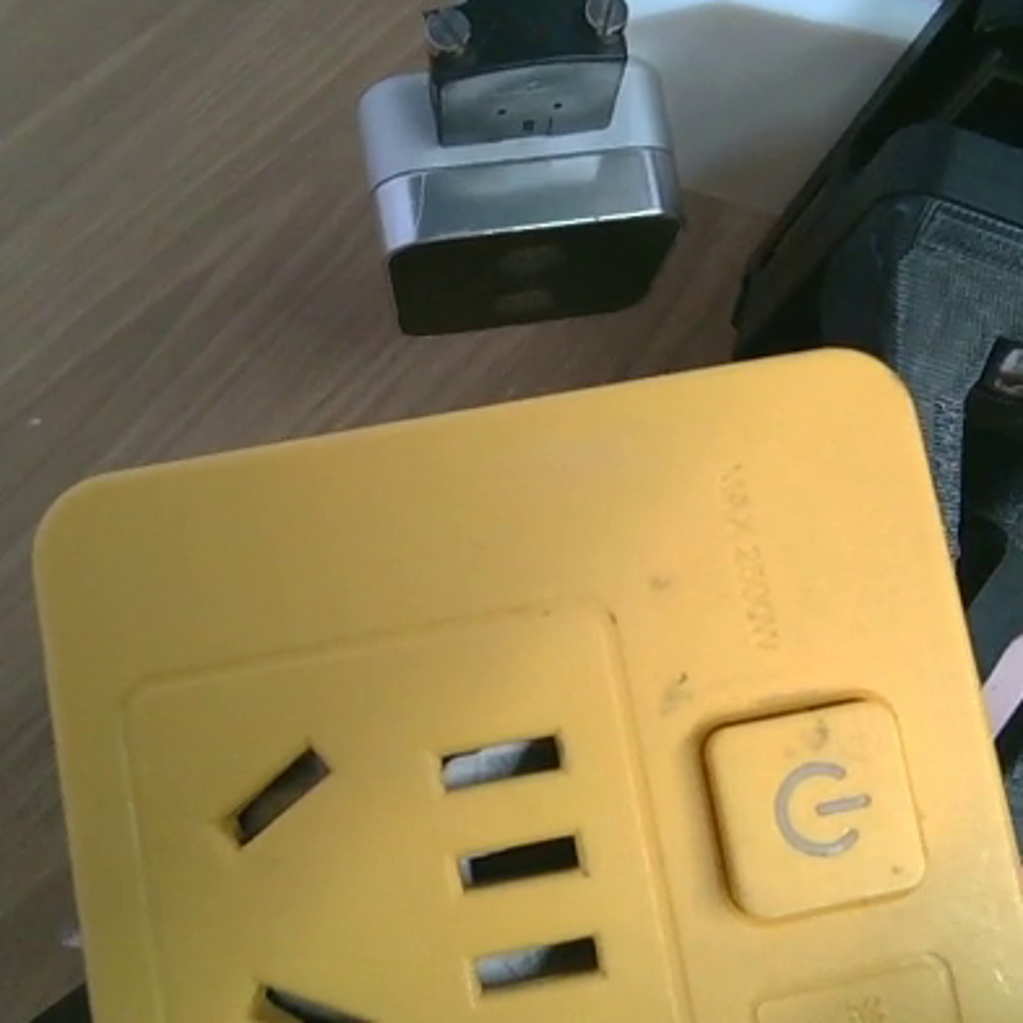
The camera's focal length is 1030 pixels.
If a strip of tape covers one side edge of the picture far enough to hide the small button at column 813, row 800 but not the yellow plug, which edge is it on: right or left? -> Right
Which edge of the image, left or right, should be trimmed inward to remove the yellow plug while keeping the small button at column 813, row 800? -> Left
